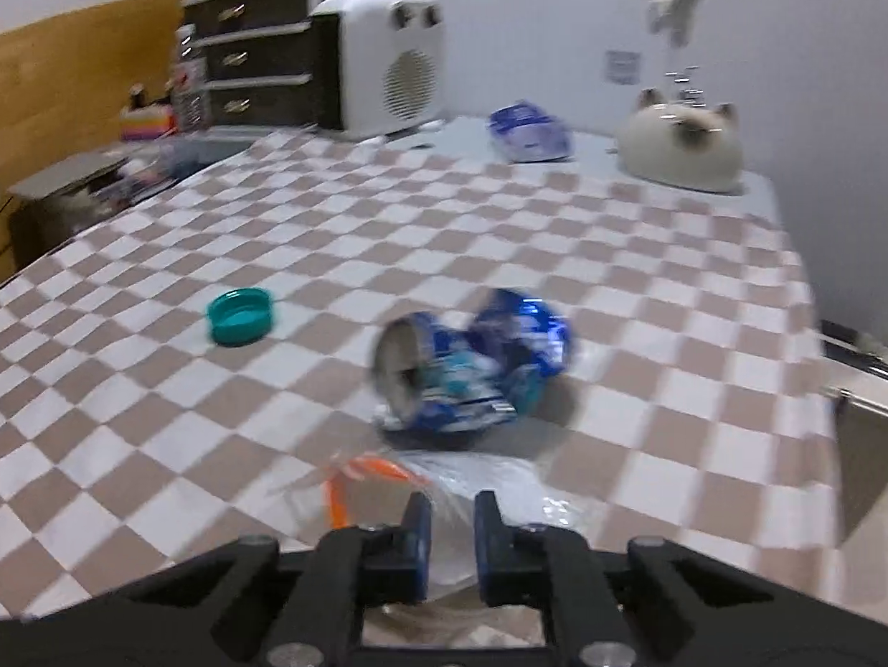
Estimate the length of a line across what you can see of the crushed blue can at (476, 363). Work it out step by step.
Physical span ≈ 10.2 cm
Edges: (378, 391), (571, 337)
Span in pixels = √((571 − 378)² + (391 − 337)²) = 200 px
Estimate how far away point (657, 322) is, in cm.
36.6
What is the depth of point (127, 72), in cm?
91.2
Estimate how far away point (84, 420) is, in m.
0.280
